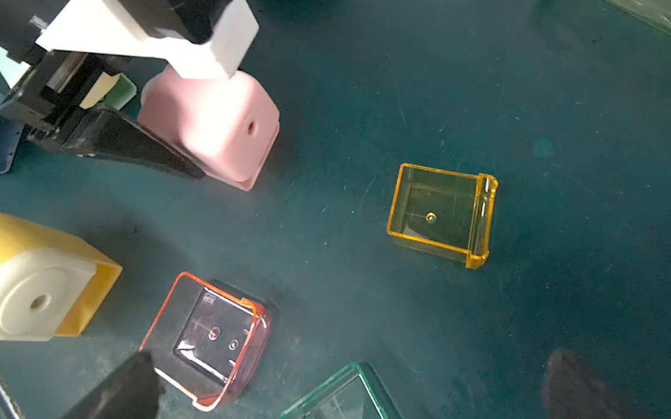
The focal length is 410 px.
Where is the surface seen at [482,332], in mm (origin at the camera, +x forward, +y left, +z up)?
(253, -87, -65)

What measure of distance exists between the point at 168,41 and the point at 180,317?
0.583 ft

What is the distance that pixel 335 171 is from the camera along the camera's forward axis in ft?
0.98

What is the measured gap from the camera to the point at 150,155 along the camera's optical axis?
0.776 feet

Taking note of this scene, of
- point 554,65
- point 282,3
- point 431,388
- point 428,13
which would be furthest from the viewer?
point 282,3

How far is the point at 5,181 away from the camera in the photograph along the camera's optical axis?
346 mm

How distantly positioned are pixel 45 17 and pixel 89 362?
20.6 centimetres

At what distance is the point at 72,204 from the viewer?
1.076 feet

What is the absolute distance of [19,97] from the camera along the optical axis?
206 mm

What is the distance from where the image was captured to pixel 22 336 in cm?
24.3

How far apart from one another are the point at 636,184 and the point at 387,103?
0.17m

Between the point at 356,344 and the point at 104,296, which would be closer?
the point at 356,344

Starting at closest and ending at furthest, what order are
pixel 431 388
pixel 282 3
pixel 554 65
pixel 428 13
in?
pixel 431 388 < pixel 554 65 < pixel 428 13 < pixel 282 3

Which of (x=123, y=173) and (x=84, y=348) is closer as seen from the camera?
(x=84, y=348)

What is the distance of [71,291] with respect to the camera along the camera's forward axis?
10.15 inches

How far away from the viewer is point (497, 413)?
0.24 meters

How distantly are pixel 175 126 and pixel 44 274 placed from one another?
103mm

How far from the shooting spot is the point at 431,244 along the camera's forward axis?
26.3 centimetres

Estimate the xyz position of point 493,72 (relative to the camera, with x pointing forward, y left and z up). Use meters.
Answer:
(0.298, -0.121, 0.099)

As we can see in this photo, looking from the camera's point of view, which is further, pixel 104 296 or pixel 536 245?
pixel 104 296

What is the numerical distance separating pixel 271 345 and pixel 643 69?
1.030 ft

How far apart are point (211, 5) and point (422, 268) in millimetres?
189

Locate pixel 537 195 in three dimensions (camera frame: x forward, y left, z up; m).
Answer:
(0.269, -0.134, 0.010)
